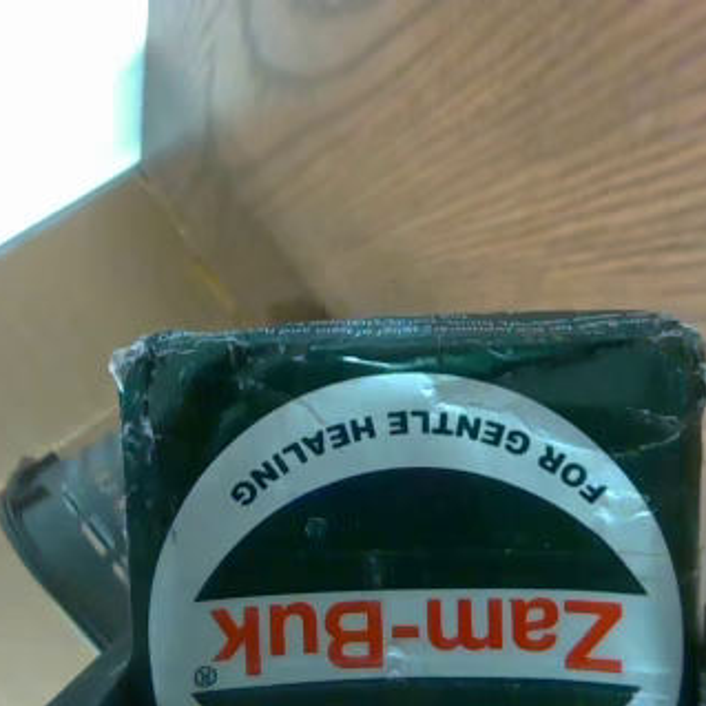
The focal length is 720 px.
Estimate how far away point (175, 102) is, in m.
0.55
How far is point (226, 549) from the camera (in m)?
0.07
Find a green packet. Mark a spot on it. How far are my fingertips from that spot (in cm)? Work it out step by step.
Where the fingertips would meet: at (388, 659), depth: about 9.5 cm
Green packet: at (412, 479), depth: about 7.2 cm
Ahead = object depth - fingertip depth = 7.2 - 9.5 = -2.3 cm
Right of the fingertips: about 0.2 cm
Down from the fingertips: about -2.6 cm
Distance = sqrt(ahead^2 + right^2 + down^2) = sqrt((-2.3)^2 + 0.2^2 + (-2.6)^2) = 3.5 cm
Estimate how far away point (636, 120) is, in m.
0.20
